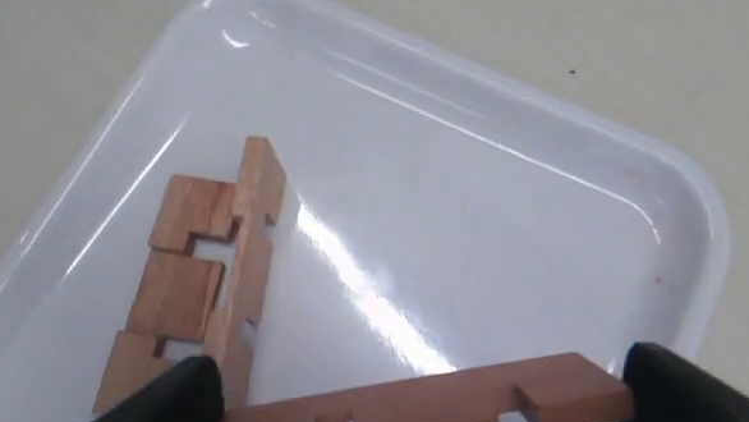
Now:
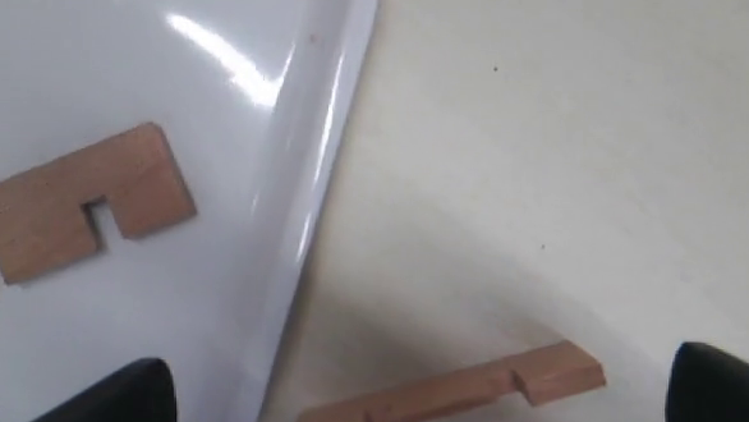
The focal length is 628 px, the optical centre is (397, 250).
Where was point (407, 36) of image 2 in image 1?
[732, 291]
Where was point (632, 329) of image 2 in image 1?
out of view
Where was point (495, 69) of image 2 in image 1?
out of view
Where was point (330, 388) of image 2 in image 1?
out of view
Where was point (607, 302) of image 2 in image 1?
out of view
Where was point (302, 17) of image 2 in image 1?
[645, 261]
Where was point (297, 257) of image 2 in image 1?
out of view
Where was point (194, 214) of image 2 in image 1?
hidden
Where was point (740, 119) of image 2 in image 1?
out of view
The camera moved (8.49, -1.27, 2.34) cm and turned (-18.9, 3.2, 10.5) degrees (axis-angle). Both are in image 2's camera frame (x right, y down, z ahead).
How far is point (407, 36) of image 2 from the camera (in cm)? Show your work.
Match in image 1: (732, 291)
Lens distortion: small
Without the rotation = (732, 291) rotated by (18.9, -3.2, -10.5) degrees = (686, 21)
Disparity in x = 686 - 407 = 279 px
Pixels from centre = 686 - 397 = 289 px
Depth = (focal length * move right - pixels from centre * move ahead) / disparity = (628 * 8.49 - 289 * 2.34) / 279 = (5331.72 - 676.26) / 279 = 4655.46 / 279 = 16.7 cm
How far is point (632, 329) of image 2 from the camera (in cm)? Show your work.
Match in image 1: out of view, so can't triangulate
Estimated depth: about 17.1 cm
